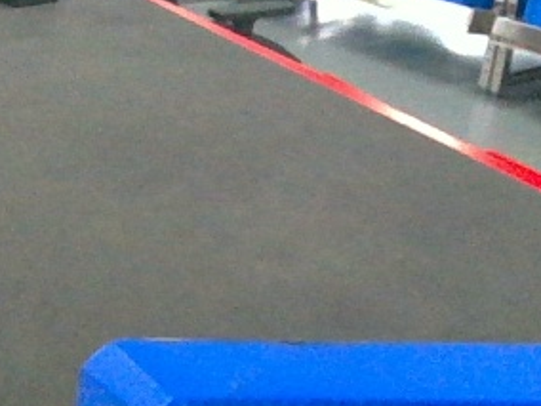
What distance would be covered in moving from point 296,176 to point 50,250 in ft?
0.77

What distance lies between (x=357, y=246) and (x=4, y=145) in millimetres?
351

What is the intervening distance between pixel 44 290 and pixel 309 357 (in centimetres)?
45.0

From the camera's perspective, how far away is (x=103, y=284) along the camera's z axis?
0.51 m

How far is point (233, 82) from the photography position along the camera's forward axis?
2.997 feet

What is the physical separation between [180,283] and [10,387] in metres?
0.14

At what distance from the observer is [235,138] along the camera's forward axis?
2.494 feet

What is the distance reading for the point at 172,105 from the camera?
32.93 inches

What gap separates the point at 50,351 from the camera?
441 millimetres

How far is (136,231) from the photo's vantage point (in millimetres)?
580

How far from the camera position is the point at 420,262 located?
0.56 metres

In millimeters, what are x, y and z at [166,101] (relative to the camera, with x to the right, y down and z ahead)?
(-112, -107, 842)

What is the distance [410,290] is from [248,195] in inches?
7.15

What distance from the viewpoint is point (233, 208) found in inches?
24.52

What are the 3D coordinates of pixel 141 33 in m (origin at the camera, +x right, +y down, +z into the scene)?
(-0.176, -0.230, 1.076)

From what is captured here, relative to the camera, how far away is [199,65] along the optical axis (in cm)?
95.9

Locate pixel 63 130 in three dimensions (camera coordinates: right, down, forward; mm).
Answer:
(-201, -69, 758)
